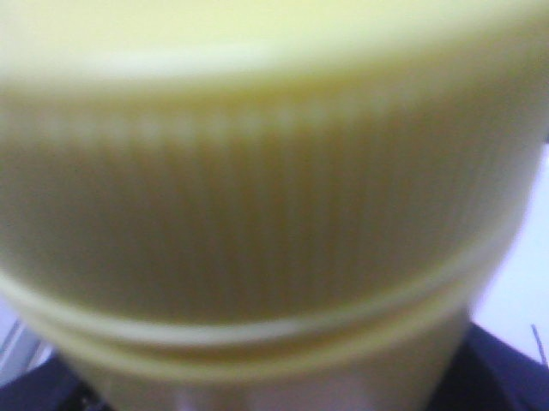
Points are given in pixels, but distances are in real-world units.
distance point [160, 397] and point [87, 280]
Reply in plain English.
Roughly 2.4 in.
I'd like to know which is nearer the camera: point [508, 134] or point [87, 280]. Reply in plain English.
Point [87, 280] is nearer the lens.
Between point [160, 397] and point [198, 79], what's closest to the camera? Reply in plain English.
Point [160, 397] is closer to the camera.
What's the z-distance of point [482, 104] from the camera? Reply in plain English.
5.1 in, roughly.
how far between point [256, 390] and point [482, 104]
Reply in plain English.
My estimate is 4.1 in.
